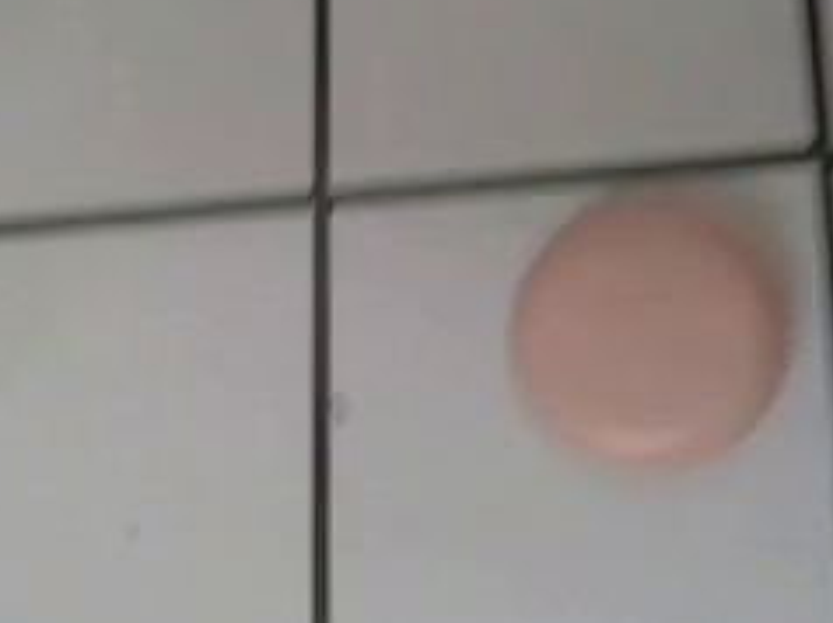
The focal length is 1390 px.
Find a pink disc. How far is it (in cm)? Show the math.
Pixel: (645, 316)
Endpoints: (538, 256), (760, 414)
Apparent size = √((760 − 538)² + (414 − 256)²) = 272 px
Real size ≈ 4.8 cm
Distance = focal length × real size / apparent size = 1390 × 4.8 / 272 = 24.5 cm
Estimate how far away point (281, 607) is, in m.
0.27
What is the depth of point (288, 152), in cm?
29.6
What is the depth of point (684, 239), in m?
0.25
